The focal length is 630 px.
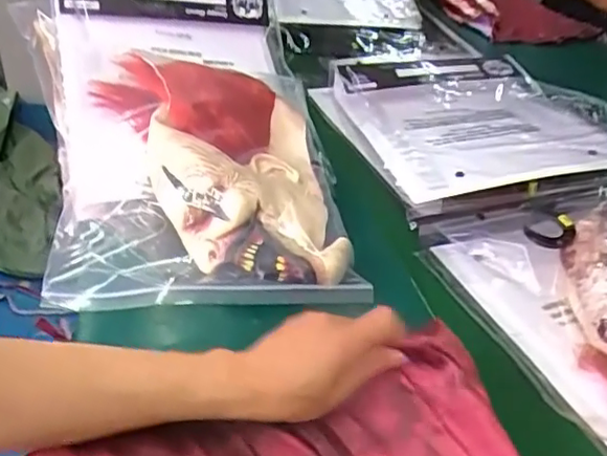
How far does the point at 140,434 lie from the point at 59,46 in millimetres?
531

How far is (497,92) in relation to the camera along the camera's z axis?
3.094ft

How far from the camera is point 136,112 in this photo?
0.724 meters

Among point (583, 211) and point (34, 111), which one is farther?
point (34, 111)

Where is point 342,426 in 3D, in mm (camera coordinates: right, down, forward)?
(30, 151, 480)

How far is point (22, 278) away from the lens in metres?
1.714

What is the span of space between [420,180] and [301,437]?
1.252 ft

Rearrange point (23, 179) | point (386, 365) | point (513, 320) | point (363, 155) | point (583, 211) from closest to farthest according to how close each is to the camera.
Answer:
point (386, 365), point (513, 320), point (583, 211), point (363, 155), point (23, 179)

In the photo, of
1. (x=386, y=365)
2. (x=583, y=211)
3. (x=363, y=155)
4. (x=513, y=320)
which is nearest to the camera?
(x=386, y=365)

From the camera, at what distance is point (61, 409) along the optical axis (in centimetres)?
42.2

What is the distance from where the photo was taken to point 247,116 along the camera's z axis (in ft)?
2.356

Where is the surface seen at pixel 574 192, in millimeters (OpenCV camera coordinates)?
(309, -41, 721)

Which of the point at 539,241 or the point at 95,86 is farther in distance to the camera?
the point at 95,86

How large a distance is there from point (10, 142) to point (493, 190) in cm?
189.3

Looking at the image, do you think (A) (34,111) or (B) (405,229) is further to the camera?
(A) (34,111)

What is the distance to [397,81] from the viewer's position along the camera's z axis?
975 millimetres

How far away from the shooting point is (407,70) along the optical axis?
984 millimetres

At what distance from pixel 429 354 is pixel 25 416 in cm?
29.5

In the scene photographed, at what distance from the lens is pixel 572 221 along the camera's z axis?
2.239ft

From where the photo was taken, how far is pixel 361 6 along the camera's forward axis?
1239 mm

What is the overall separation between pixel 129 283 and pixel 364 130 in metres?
0.449

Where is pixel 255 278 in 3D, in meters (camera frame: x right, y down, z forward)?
(-0.047, 0.050, 0.620)

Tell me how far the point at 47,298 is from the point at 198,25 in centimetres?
48.2
